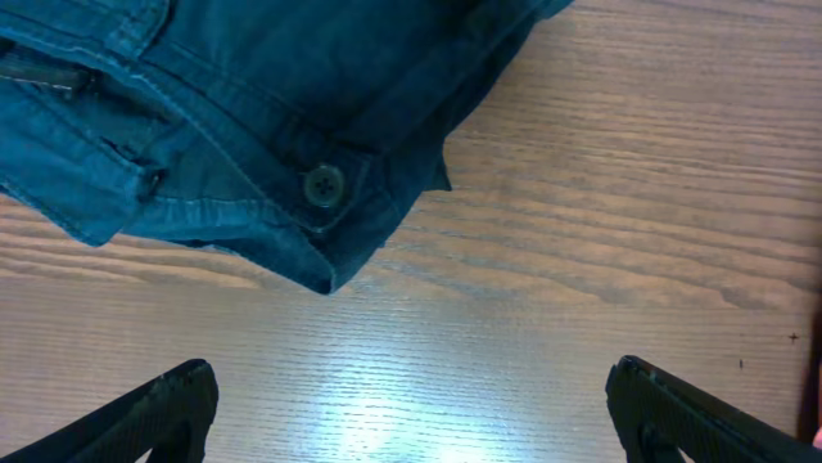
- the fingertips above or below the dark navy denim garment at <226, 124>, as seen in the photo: Below.
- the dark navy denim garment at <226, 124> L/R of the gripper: Left.
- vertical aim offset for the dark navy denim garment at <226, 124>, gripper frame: Up by 0.041m.
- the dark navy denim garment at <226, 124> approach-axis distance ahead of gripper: 0.084m.
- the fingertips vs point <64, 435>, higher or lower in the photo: Higher.
